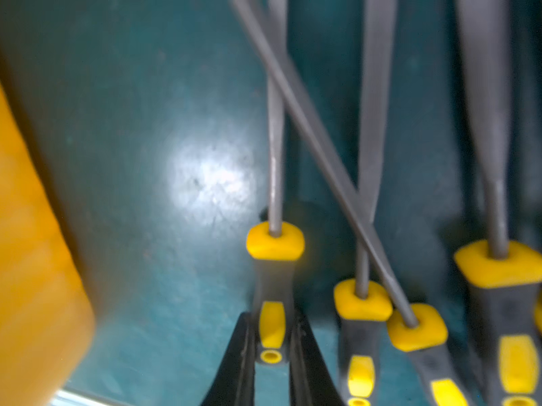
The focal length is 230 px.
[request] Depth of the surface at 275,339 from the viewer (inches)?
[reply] 3.0 in
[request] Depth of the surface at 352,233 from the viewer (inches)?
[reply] 2.9 in
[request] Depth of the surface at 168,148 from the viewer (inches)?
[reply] 2.8 in
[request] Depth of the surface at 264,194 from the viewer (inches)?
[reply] 2.9 in
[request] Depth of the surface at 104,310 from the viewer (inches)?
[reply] 4.5 in
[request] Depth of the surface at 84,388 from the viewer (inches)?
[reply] 6.4 in
